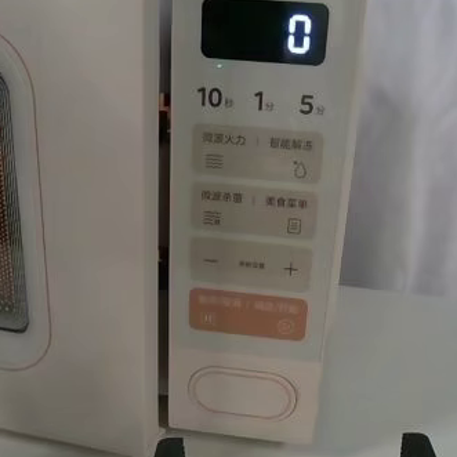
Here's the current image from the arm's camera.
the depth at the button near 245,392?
I'd estimate 287 mm.

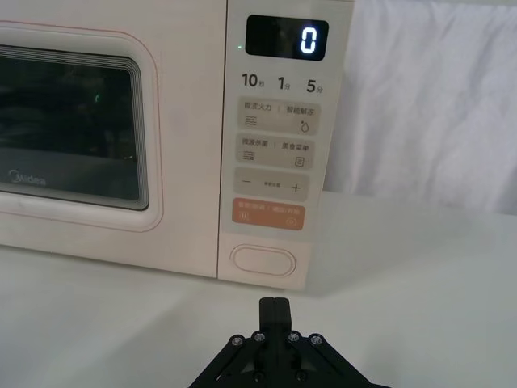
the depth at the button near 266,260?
I'd estimate 279 mm.

